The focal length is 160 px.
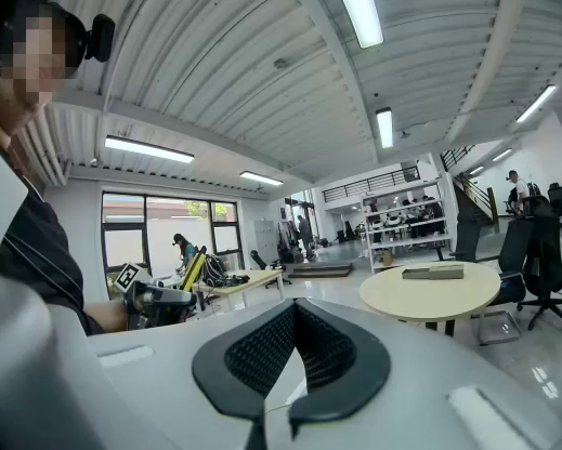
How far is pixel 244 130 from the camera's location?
227.5cm

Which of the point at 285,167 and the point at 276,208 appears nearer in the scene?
the point at 285,167

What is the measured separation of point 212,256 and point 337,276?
311.3 centimetres

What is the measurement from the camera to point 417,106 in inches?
69.12

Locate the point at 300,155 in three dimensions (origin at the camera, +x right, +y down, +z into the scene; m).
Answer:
(0.411, -1.527, 3.370)

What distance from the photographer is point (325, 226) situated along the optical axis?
6.054 m

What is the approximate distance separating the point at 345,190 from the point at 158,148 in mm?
5844

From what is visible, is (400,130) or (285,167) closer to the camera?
(400,130)

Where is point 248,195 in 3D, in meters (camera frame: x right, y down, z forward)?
(-1.064, -0.965, 5.246)

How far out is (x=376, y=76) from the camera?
52.28 inches

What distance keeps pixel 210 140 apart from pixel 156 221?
2480 millimetres

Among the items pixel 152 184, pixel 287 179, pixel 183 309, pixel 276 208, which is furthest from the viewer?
pixel 276 208

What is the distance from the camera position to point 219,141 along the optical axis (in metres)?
2.282

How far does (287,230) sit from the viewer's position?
19.659ft

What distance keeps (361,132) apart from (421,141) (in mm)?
1903

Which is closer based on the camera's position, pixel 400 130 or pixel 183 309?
pixel 183 309

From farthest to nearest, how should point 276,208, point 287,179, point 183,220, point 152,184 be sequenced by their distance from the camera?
point 276,208, point 287,179, point 183,220, point 152,184

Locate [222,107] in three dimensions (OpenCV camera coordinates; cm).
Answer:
(-75.8, -145.7, 173.5)

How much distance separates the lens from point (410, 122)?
2221 mm

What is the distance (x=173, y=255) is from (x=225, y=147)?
285.7 cm

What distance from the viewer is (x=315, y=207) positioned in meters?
6.138

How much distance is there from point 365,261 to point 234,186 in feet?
14.660

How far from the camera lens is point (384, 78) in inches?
52.70
